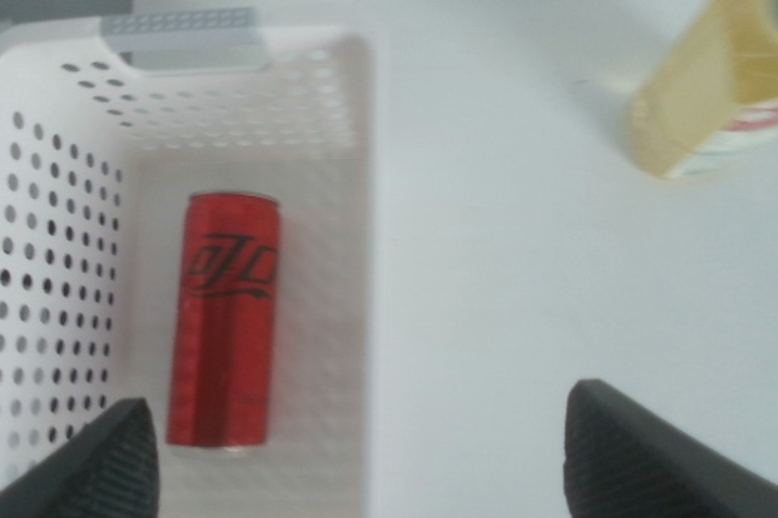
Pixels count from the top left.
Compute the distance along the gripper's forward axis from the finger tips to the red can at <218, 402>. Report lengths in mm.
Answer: 193
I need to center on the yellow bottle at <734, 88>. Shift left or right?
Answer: right
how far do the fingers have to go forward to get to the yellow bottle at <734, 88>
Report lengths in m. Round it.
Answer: 0.20
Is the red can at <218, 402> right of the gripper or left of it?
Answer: left
